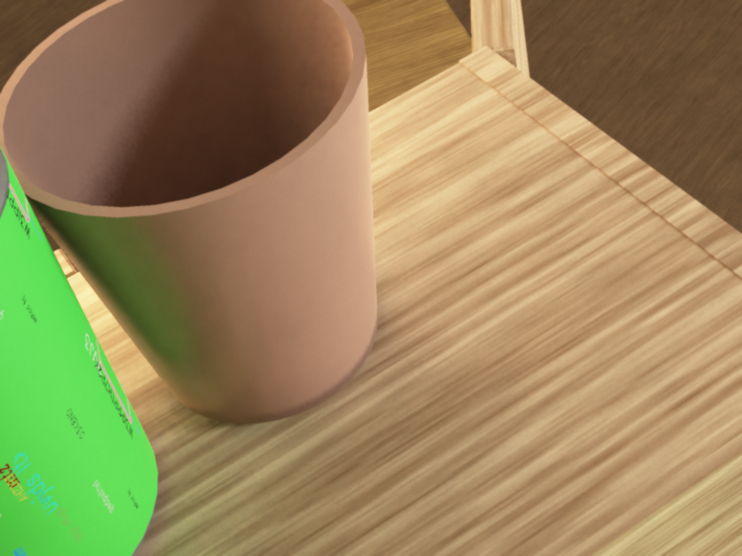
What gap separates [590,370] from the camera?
33.9 centimetres

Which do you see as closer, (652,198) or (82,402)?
(82,402)

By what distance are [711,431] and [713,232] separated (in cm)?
6.7

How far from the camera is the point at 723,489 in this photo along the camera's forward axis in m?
0.320

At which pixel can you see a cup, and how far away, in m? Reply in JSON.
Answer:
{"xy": [193, 121], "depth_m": 0.356}

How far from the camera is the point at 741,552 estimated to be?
34.7 centimetres

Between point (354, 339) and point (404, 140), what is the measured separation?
0.309ft

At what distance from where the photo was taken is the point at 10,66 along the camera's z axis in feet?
8.949

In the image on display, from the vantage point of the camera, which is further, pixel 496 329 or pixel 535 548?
pixel 496 329

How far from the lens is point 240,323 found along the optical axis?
1.013 feet

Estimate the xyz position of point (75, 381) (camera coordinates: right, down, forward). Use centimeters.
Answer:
(-6.4, 2.2, 28.7)

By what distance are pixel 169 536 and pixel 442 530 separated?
0.068m

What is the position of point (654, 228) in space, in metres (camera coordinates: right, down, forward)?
(0.079, -0.014, 0.369)

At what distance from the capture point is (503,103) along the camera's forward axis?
41.8 cm

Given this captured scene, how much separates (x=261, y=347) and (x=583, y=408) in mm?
82

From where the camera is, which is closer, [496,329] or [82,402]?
[82,402]

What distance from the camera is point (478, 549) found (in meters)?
0.309

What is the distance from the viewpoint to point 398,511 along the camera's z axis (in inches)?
12.59
